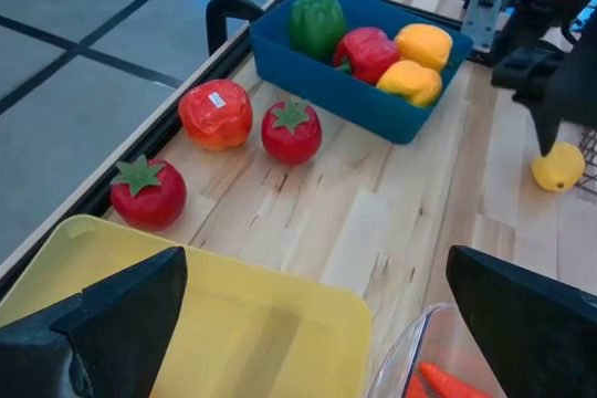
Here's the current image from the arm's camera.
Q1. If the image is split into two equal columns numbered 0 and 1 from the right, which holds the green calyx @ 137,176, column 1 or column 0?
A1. column 1

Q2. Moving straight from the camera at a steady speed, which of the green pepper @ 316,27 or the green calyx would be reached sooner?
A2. the green calyx

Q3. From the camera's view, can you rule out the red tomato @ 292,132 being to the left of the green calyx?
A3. yes

